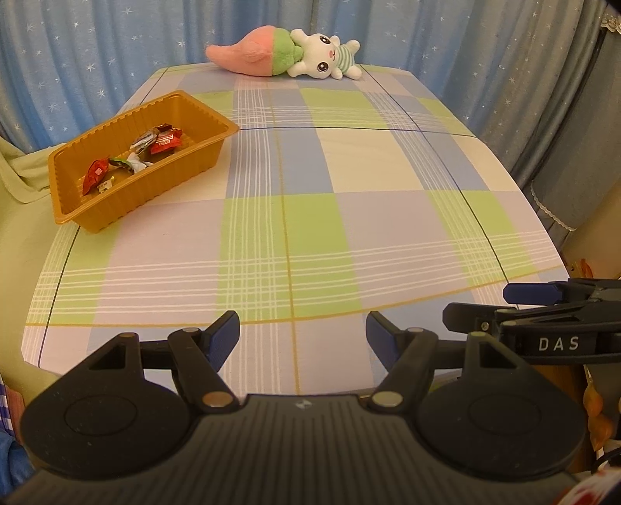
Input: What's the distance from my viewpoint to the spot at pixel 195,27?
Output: 0.649 meters, roughly.
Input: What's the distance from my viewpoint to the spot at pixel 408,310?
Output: 0.295 meters, roughly.
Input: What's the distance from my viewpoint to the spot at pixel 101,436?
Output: 0.039 meters, roughly.
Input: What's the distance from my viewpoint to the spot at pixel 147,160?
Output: 0.411 meters, roughly.
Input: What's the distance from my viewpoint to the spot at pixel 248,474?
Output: 0.039 meters, roughly.
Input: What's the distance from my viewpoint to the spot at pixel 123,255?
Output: 0.308 meters, roughly.
